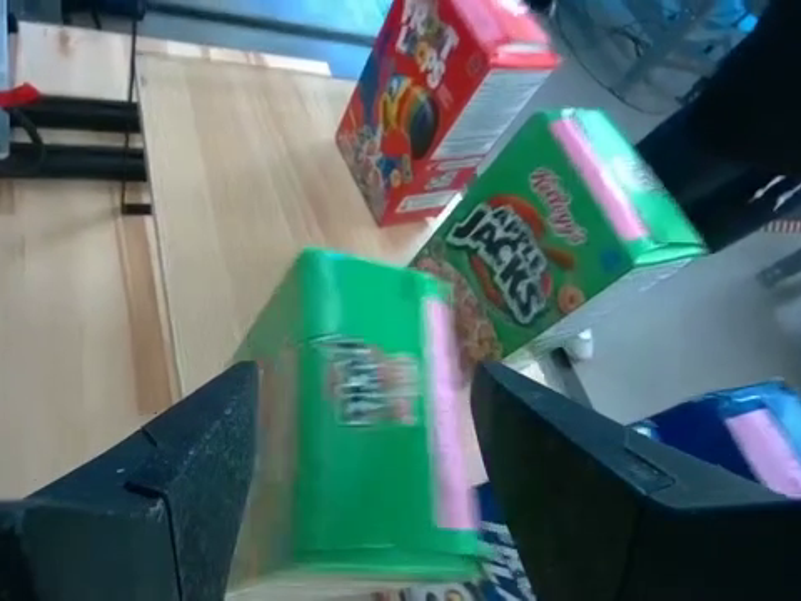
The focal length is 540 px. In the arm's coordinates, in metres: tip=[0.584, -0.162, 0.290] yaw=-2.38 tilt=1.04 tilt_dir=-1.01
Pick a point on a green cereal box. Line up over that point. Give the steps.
Green cereal box: at (371, 416)
Where the gripper would land: (373, 393)
Offset right in the image: about 0.000 m
Offset up in the image: about -0.004 m
Image right, in the arm's axes = (cos(yaw), sin(yaw)) = (cos(-2.38), sin(-2.38)) = (-0.724, -0.690)
Image up, in the arm's axes = (-sin(yaw), cos(yaw)) = (0.690, -0.724)
Move = offset right * image right + offset up * image up = 0.000 * (-0.724, -0.690) + (-0.004) * (0.690, -0.724) = (-0.003, 0.003) m
Target = tip + move = (0.584, -0.162) + (-0.003, 0.003) = (0.581, -0.159) m
Distance to move = sqrt((-0.003)^2 + 0.003^2) = 0.004 m
Lined up already (within 0.02 m)? 0.004 < 0.02, so yes
